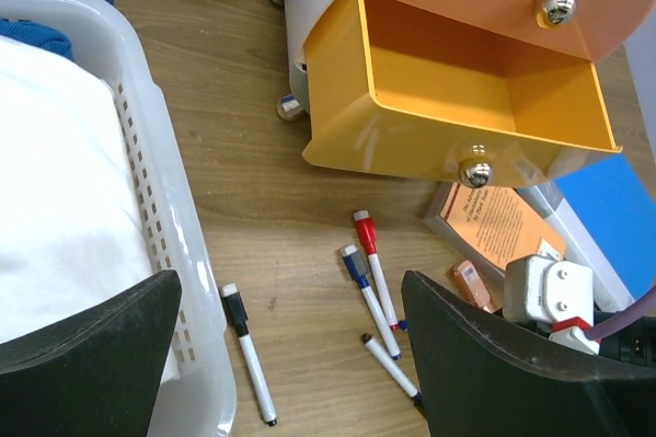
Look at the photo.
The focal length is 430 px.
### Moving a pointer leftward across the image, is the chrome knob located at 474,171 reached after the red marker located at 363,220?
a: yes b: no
b: no

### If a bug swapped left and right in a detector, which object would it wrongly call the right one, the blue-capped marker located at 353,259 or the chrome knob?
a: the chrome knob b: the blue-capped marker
b: the blue-capped marker

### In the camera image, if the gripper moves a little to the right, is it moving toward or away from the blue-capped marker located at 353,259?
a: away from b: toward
b: toward

